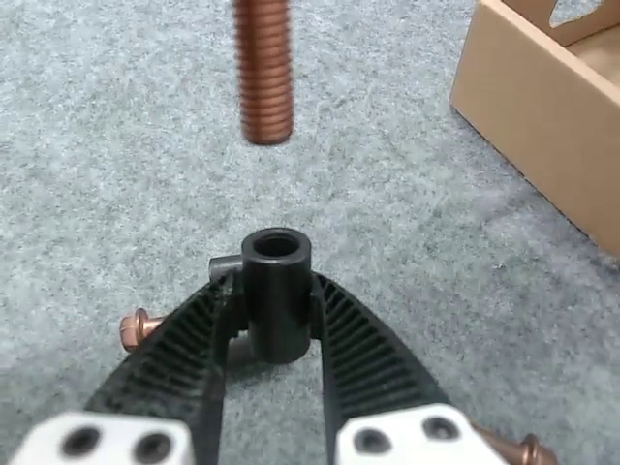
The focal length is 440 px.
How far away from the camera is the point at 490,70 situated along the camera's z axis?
22.7cm

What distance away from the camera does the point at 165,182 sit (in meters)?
0.260

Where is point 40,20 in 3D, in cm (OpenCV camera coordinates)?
(-21.9, -17.1, 36.6)

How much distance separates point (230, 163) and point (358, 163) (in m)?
0.076

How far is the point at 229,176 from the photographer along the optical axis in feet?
0.845

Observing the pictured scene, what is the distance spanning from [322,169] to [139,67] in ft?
0.534

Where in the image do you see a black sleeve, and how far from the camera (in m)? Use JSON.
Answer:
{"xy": [276, 291], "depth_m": 0.120}

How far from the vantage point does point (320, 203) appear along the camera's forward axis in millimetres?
241

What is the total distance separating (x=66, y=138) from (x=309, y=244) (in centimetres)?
23.0

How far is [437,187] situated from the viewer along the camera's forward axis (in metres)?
0.234

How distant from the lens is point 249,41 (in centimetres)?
6.8

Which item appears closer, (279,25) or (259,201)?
(279,25)

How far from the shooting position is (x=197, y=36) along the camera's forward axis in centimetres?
32.7

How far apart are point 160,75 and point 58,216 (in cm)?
12.0

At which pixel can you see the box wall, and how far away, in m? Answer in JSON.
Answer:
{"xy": [552, 126], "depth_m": 0.210}

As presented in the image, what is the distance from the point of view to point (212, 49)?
0.316 metres

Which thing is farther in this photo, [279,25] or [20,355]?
[20,355]

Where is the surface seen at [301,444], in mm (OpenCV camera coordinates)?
(-1, 88, 178)

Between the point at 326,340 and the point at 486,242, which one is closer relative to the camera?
the point at 326,340
